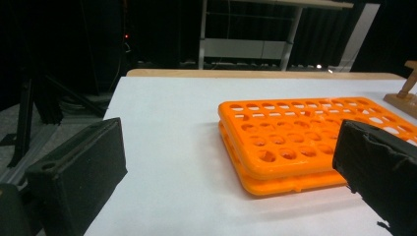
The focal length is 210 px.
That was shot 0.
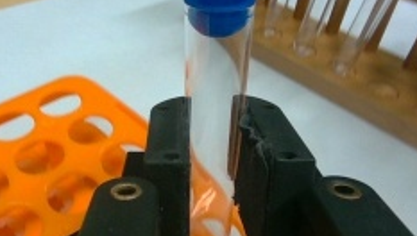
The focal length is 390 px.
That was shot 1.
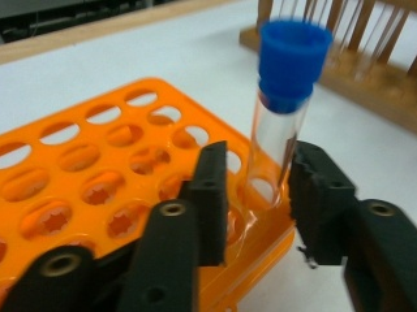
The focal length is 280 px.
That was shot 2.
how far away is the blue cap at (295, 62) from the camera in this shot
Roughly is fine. 6 cm
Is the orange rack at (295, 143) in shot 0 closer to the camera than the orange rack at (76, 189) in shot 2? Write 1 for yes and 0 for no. 0
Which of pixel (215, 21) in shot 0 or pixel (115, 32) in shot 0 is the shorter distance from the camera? Pixel (115, 32) in shot 0
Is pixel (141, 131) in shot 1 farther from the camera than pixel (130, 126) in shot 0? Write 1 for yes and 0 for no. 0
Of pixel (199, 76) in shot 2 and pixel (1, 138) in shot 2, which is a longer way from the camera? Pixel (199, 76) in shot 2
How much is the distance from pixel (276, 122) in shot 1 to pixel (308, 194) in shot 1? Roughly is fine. 2 cm
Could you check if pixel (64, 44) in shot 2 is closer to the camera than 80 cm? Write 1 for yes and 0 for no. 1
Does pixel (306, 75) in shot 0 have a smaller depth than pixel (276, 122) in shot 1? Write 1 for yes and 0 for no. 0
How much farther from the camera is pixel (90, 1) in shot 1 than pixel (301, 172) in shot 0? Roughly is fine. 14 cm
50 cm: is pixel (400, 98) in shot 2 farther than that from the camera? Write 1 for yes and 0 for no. 0
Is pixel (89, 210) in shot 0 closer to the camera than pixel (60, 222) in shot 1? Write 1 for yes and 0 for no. 1
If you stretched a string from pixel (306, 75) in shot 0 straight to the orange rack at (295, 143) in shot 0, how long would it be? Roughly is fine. 44 cm
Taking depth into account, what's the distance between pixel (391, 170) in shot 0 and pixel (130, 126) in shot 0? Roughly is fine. 29 cm
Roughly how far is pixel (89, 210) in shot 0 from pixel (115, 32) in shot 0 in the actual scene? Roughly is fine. 144 cm
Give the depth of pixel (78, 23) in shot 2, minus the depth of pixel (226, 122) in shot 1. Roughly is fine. 177 cm
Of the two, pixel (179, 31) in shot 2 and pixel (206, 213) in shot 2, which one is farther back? Pixel (179, 31) in shot 2
